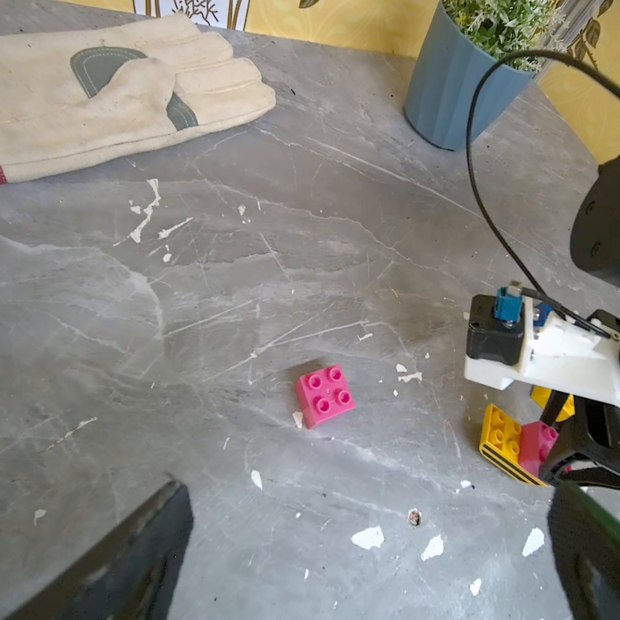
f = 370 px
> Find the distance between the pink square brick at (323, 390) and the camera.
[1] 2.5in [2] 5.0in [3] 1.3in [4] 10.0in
[4] 10.0in
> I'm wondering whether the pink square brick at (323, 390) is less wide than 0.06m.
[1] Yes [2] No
[1] Yes
